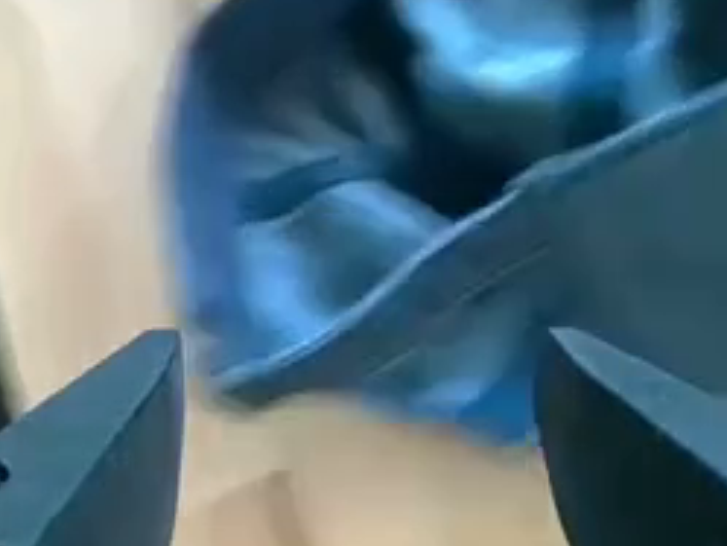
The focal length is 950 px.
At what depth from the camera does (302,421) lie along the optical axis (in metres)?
0.306

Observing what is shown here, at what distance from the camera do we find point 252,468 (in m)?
0.309

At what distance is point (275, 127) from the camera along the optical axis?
0.295 meters

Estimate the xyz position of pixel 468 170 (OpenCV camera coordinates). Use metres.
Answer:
(0.031, -0.031, 0.287)

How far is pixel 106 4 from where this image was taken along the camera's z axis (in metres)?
0.364

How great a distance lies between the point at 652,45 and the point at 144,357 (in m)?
0.214

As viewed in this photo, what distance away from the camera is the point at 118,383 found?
0.087 meters

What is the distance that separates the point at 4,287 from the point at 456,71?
19.5cm

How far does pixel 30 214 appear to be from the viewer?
359mm

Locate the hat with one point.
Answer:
(591, 115)

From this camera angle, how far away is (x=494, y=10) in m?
0.289

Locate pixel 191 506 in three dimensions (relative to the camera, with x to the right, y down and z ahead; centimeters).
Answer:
(-5.7, 7.6, 31.4)

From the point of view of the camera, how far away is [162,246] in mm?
335

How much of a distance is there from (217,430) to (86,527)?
0.253 meters
